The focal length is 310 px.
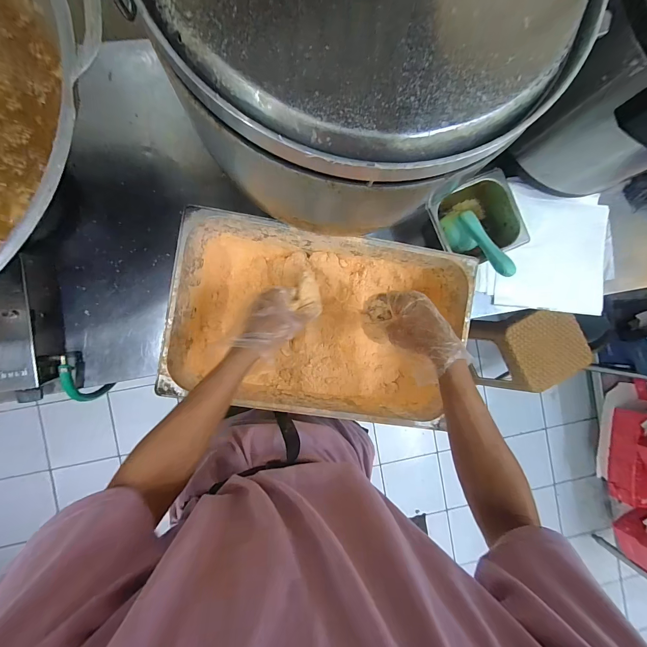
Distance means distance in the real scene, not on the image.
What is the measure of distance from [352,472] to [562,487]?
77.58 inches

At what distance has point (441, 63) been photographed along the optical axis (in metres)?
0.272

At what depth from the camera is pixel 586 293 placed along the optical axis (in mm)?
770

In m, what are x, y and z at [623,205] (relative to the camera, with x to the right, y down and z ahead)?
(0.735, -0.289, 0.756)

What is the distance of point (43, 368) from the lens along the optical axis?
2.012 ft

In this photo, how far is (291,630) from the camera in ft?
0.652

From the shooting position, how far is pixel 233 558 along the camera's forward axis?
0.254m

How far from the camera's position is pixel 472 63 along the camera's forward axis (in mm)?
276

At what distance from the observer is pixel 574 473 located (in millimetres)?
1675

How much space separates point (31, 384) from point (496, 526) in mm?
790

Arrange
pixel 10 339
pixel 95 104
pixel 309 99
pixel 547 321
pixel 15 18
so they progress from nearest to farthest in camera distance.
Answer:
1. pixel 309 99
2. pixel 15 18
3. pixel 10 339
4. pixel 95 104
5. pixel 547 321

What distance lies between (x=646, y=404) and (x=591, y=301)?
1.287m

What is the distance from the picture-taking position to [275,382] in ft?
2.032

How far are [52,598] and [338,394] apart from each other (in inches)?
18.42

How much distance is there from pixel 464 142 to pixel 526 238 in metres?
0.426

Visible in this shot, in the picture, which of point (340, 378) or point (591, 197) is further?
point (591, 197)

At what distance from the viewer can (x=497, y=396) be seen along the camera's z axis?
188.8 cm

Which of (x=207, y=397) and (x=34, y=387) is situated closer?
(x=207, y=397)

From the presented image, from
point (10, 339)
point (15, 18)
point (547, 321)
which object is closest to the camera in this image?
point (15, 18)

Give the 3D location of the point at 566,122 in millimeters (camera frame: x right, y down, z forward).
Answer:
(482, -399, 612)

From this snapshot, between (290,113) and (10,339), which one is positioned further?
(10,339)

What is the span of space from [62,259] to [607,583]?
291.1cm

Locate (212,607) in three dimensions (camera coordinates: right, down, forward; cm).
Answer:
(-7.6, 19.4, 21.0)
